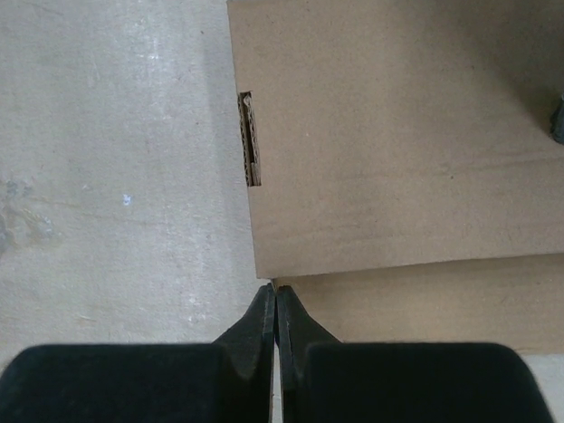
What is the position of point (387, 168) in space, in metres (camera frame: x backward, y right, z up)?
(-0.123, 0.033, 0.014)

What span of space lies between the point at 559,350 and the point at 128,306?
0.20 m

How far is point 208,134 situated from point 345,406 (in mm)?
160

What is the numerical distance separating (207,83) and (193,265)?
8.3 centimetres

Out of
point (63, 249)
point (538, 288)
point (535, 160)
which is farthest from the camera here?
point (63, 249)

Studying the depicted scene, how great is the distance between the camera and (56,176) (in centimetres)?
18.7

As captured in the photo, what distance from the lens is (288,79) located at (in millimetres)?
125

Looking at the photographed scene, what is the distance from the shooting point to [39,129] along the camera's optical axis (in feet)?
0.61

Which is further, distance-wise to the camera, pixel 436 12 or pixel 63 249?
pixel 63 249

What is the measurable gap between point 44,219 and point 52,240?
0.035 feet

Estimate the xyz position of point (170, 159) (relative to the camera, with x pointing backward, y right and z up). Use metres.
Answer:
(-0.181, -0.051, 0.024)

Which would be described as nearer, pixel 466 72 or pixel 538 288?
pixel 466 72

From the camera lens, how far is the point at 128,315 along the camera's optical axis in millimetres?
188

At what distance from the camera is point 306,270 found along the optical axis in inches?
5.01

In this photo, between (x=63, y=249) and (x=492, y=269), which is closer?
(x=492, y=269)

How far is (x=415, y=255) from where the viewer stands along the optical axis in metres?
0.12

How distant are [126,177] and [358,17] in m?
0.12

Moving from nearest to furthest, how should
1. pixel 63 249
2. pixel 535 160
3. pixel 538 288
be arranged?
pixel 535 160, pixel 538 288, pixel 63 249

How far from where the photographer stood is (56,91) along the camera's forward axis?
18.4cm

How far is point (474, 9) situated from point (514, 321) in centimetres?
12.8

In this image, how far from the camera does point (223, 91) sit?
0.18 meters

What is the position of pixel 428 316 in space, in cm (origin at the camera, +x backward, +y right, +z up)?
(-17.3, 6.5, -4.6)

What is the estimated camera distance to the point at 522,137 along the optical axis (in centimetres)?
11.9
